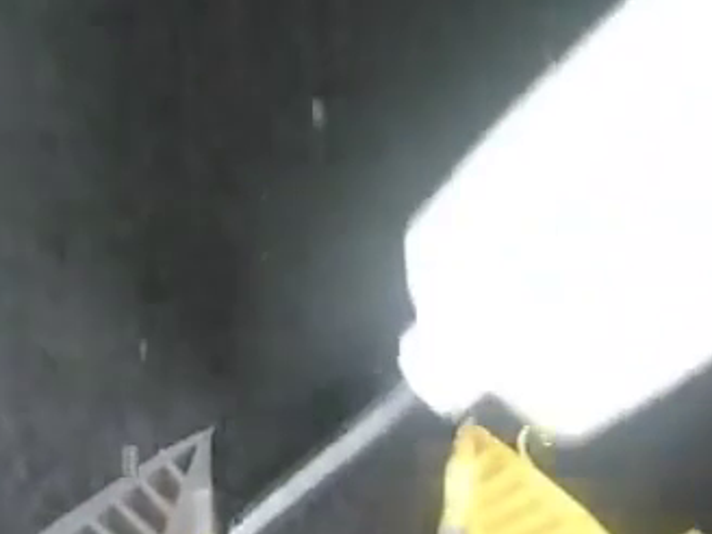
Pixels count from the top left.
**Range to the surface at x=111, y=300?
a) 582 mm
b) 266 mm
c) 121 mm
d) 1274 mm**
c)

**Range to the surface at x=255, y=192?
a) 118 mm
b) 246 mm
c) 56 mm**
a)

**Range to the surface at x=465, y=513?
a) 109 mm
b) 231 mm
c) 488 mm**
a)

**Range to the surface at x=361, y=474?
a) 138 mm
b) 226 mm
c) 84 mm**
a)

**Range to the surface at x=272, y=350?
a) 65 mm
b) 127 mm
c) 246 mm**
b)

**Range to the surface at x=24, y=161?
a) 113 mm
b) 79 mm**
a)

